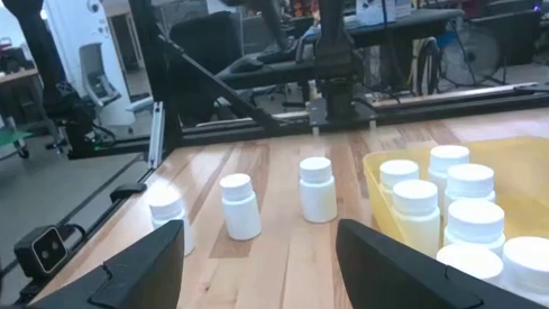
Quick check: fingertips to the tray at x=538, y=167, along the approach axis, how far in centimetres?
26.2cm
How far would the fingers have to move in a straight line to touch the bottle at x=319, y=202 in centimetres?
32.7cm
What distance is the cap at x=399, y=170 from the robot's fingertips in centimetres?
29.7cm
right shift needed to reach the tray?
yes
